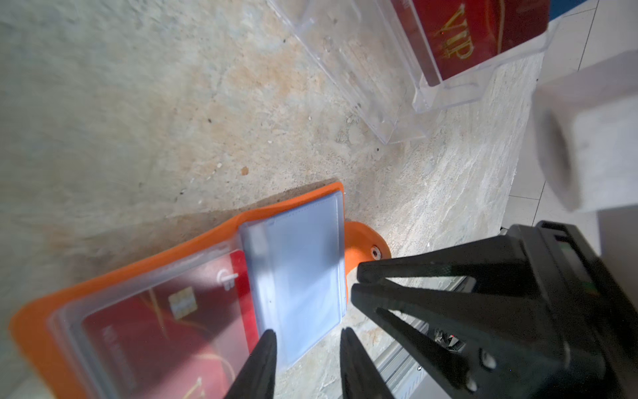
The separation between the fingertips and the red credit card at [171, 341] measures 55 mm.
